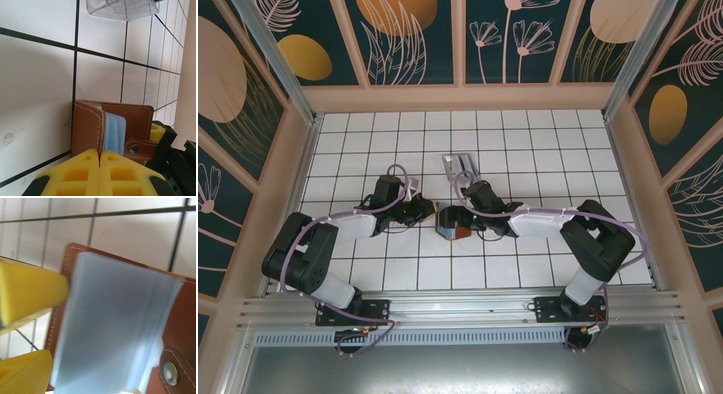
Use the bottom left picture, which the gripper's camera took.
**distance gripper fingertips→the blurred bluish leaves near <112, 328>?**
Roughly 24 millimeters.

